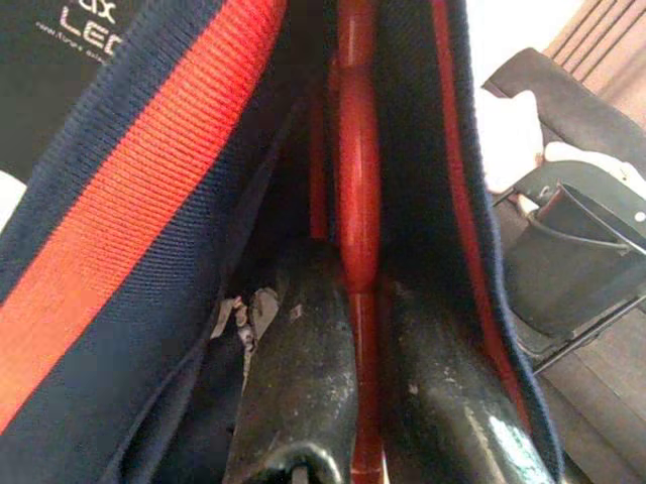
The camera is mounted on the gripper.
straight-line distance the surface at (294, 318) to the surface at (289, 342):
0.2 in
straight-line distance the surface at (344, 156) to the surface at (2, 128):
33.9 in
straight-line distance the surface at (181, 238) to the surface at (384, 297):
1.6 in
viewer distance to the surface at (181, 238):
3.2 in
